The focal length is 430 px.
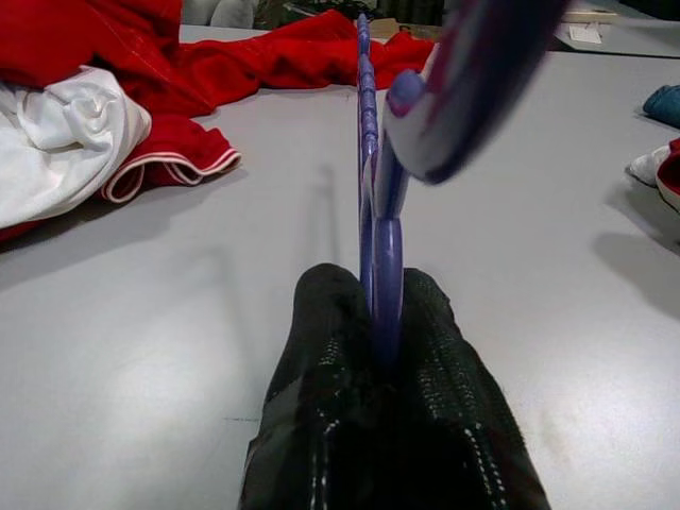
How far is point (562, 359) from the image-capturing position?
0.219 meters

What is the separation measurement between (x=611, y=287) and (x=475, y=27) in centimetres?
27.3

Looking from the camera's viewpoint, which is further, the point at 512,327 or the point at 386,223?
the point at 512,327

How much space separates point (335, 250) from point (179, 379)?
4.68 inches

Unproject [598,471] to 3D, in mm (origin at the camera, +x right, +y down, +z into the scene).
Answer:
(105, 88, 176)

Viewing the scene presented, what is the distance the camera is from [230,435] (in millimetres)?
177

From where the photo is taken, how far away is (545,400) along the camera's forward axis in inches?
7.87

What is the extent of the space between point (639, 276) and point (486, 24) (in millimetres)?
294

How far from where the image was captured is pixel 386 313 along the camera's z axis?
2.75 inches

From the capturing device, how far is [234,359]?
0.674ft

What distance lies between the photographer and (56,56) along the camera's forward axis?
295mm

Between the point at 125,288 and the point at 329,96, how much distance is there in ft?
1.073

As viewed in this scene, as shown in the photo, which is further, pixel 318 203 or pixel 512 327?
pixel 318 203

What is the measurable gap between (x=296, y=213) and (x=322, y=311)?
0.766 ft

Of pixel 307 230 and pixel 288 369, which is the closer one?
pixel 288 369

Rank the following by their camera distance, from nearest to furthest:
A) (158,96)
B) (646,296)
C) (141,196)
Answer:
1. (646,296)
2. (141,196)
3. (158,96)

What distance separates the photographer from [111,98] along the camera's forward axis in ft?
0.885

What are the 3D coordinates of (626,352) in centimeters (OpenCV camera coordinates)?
(14.9, 5.1, 22.6)

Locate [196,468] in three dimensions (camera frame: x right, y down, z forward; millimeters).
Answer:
(-54, 82, 167)

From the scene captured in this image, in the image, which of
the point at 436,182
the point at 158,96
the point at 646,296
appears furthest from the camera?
the point at 158,96

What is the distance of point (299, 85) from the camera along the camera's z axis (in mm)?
489

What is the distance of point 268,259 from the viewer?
26.2 centimetres

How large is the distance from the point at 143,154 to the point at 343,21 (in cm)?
38.8
